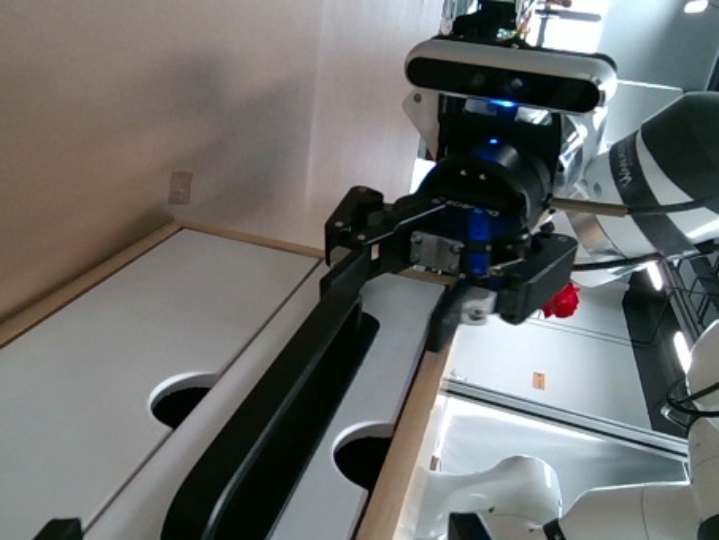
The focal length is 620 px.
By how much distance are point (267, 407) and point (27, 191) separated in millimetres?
175

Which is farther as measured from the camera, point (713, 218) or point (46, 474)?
point (713, 218)

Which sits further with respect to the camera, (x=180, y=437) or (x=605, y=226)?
(x=605, y=226)

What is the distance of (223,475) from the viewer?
0.175m

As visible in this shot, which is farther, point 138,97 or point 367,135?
point 367,135

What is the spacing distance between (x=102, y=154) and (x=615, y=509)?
0.753m

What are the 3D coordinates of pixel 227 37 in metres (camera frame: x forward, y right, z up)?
(0.455, -0.098, 0.172)

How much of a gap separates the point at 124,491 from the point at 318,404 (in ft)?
0.272

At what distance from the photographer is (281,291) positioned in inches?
13.85

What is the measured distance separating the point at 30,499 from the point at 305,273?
20.7 cm

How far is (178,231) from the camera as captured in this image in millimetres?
411

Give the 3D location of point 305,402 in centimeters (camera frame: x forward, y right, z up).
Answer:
(25.2, -2.3, -5.5)

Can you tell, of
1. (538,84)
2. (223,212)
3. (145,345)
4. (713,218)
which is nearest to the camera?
(145,345)

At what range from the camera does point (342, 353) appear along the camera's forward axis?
0.945 ft

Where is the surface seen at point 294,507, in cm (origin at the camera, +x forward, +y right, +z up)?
(20.7, -2.3, -8.2)

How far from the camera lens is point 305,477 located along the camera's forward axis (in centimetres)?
22.0

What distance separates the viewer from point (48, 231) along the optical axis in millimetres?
306

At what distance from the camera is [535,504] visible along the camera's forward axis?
2.837 ft

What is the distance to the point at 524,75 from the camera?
0.315 metres

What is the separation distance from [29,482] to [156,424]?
51 millimetres

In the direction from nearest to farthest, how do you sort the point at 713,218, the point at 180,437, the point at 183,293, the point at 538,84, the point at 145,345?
the point at 180,437
the point at 145,345
the point at 538,84
the point at 183,293
the point at 713,218

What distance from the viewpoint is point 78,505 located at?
198 millimetres

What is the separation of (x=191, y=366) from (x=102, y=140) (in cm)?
14.6
